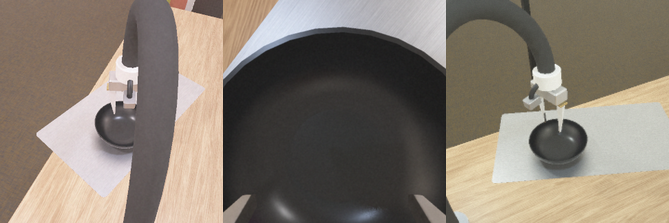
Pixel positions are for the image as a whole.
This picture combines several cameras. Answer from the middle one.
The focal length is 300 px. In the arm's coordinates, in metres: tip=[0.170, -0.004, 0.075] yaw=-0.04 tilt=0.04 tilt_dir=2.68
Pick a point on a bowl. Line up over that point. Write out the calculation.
Bowl: pixel (341, 140)
Where the gripper would land: (337, 132)
Gap right in the picture ≈ 0.003 m
Gap up in the picture ≈ -0.006 m
Picture right, in the arm's axes = (cos(yaw), sin(yaw)) = (cos(-0.04), sin(-0.04)) = (0.999, -0.040)
Picture up, in the arm's axes = (-sin(yaw), cos(yaw)) = (0.040, 0.999)
Move = gap right × picture right + gap up × picture up = 0.003 × (0.999, -0.040) + (-0.006) × (0.040, 0.999) = (0.003, -0.006) m
New position = tip + move = (0.170, -0.004) + (0.003, -0.006) = (0.173, -0.010) m
Length of the move = √(0.003² + (-0.006)²) = 0.007 m
Lined up already (within 0.02 m)? 0.007 < 0.02, so yes
